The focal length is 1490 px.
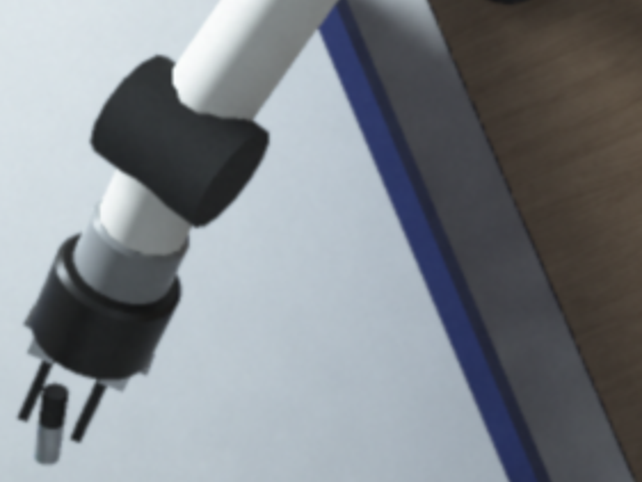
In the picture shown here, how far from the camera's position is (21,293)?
2060 millimetres

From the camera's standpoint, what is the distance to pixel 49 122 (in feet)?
6.833

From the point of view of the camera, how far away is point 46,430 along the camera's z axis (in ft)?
3.515

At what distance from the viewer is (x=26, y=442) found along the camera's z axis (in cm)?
203.5

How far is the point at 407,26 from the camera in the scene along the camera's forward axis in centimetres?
202.5

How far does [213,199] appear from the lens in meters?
0.911
